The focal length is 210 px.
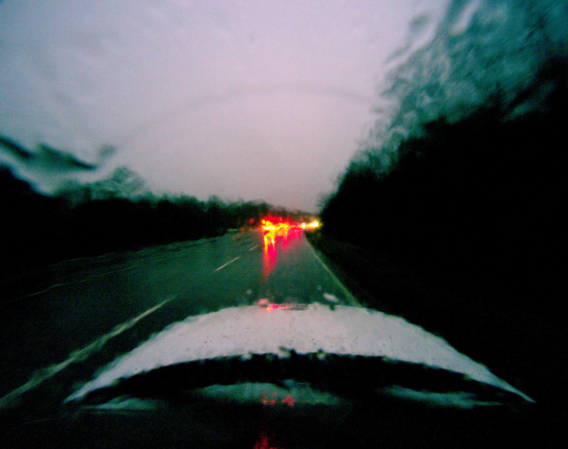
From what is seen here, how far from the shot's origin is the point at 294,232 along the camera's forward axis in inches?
1864

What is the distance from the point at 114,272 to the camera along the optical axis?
23.7 feet

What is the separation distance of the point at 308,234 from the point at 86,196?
28636mm

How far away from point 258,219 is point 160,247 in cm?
5932

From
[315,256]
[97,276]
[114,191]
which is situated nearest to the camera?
[97,276]

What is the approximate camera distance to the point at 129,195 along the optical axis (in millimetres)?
28202

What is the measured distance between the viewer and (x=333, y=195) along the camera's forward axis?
33.2 m

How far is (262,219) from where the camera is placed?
2959 inches

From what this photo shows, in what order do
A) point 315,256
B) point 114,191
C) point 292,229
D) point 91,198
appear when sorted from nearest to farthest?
1. point 315,256
2. point 91,198
3. point 114,191
4. point 292,229

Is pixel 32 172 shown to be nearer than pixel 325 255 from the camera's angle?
No

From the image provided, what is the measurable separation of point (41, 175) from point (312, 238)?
2405 centimetres

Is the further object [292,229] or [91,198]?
[292,229]

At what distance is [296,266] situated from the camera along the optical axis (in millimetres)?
8116

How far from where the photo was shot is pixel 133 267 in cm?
810

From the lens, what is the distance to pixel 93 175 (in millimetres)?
26507

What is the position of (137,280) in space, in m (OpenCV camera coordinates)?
(-4.34, 1.64, 6.12)

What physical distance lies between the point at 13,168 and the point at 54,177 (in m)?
3.33

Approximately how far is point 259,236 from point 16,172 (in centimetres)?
6235

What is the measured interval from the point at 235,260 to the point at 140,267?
362 centimetres

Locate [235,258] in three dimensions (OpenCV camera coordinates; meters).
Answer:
(-2.45, 1.60, 9.89)

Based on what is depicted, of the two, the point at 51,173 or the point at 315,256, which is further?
the point at 51,173

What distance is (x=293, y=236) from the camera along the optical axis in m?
47.3

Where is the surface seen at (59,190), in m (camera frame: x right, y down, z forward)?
(-20.26, -2.82, 18.84)
